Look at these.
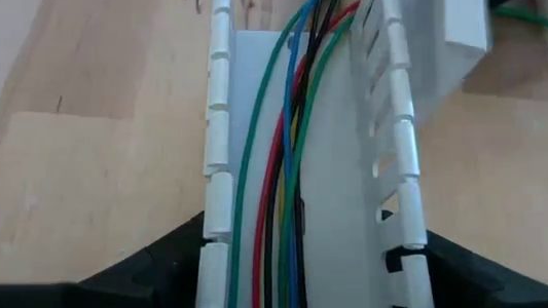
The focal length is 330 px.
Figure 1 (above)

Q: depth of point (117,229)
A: approximately 4.3 inches
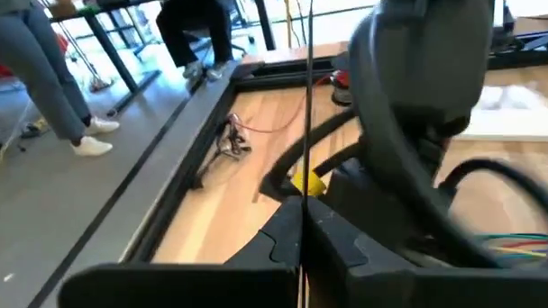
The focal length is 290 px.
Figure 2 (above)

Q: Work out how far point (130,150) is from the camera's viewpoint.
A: approximately 89.6 inches
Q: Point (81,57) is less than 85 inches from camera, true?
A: no
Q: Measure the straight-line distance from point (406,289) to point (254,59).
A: approximately 27.5 inches
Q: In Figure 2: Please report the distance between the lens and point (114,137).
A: approximately 97.5 inches
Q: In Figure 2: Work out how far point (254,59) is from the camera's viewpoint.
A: approximately 27.2 inches
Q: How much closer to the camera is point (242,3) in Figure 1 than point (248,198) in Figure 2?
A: 8.4 inches
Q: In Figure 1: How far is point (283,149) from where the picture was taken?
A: approximately 4.5 inches
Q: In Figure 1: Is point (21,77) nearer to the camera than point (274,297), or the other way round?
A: point (274,297)
